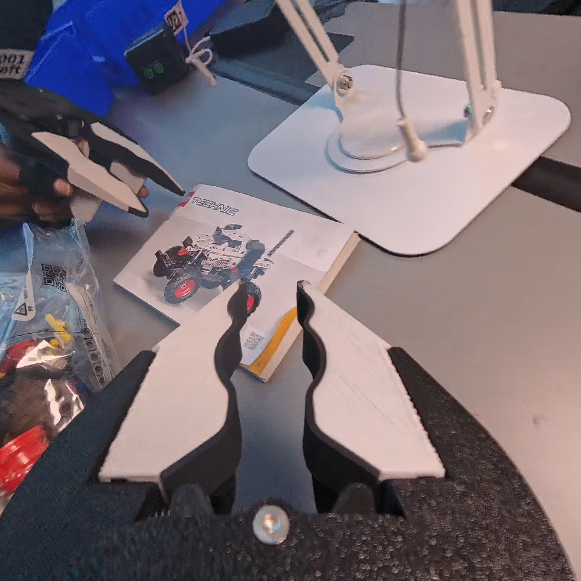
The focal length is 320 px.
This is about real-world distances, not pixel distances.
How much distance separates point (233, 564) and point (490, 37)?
266 mm

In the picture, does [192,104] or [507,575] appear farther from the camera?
[192,104]

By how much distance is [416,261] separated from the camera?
22.5 centimetres

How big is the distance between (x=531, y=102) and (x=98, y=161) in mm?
371

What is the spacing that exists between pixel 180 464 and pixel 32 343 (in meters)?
0.163

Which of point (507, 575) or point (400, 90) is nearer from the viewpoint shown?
point (507, 575)

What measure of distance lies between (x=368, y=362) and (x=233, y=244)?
21.6 centimetres

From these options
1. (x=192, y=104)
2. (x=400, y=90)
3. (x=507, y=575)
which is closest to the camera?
(x=507, y=575)

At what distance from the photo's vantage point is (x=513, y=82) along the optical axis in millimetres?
285

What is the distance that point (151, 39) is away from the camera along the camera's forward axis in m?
0.477

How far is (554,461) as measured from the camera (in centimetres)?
14.7

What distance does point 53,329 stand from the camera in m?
0.179

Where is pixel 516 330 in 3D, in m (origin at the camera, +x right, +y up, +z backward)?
(0.123, -0.023, -0.182)

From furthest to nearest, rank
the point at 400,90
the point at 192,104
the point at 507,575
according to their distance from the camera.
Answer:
the point at 192,104 → the point at 400,90 → the point at 507,575

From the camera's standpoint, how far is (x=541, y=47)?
0.973 feet

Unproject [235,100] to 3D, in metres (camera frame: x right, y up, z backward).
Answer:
(-0.071, 0.235, -0.427)

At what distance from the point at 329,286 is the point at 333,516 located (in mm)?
190

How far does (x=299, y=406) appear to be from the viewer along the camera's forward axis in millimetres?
194

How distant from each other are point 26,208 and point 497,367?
1.381 ft

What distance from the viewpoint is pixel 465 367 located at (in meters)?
0.179

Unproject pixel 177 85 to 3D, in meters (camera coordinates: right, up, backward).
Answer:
(-0.174, 0.310, -0.516)

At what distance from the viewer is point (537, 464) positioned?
14.8 cm
